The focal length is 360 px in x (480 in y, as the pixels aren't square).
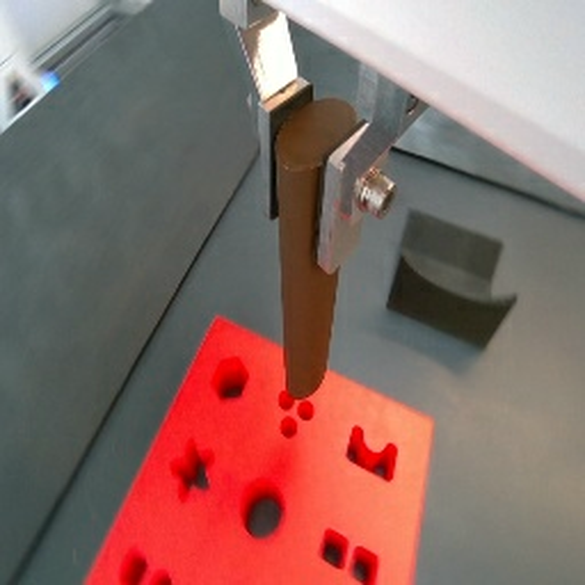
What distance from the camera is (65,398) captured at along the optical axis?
13.94 inches

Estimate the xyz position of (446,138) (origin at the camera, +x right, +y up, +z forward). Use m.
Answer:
(0.249, 0.182, 0.549)

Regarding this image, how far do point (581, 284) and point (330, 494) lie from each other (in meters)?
0.402

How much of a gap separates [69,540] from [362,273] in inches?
15.18

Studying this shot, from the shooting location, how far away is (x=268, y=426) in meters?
0.328

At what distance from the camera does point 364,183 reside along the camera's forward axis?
0.105 m

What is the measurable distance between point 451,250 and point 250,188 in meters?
0.292

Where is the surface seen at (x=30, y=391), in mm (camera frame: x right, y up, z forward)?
(-240, -69, 334)

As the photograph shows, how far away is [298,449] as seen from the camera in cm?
31.9

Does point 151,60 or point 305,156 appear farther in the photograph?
point 151,60

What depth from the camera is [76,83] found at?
385 millimetres

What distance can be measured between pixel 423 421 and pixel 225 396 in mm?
199

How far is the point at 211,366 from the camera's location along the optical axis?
0.355 m

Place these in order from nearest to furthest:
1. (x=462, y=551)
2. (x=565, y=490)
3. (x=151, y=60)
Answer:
(x=462, y=551) < (x=565, y=490) < (x=151, y=60)

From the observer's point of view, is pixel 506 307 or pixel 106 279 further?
pixel 106 279

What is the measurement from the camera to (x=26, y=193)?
346 mm

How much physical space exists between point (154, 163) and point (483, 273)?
42.8cm

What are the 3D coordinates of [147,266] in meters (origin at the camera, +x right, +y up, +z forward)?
(-0.166, 0.026, 0.428)

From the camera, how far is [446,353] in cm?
41.7

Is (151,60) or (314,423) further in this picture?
(151,60)

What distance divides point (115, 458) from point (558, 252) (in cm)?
58.3

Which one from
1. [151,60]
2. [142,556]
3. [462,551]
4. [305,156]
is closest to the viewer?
[305,156]

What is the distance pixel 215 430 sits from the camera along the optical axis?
1.071 feet
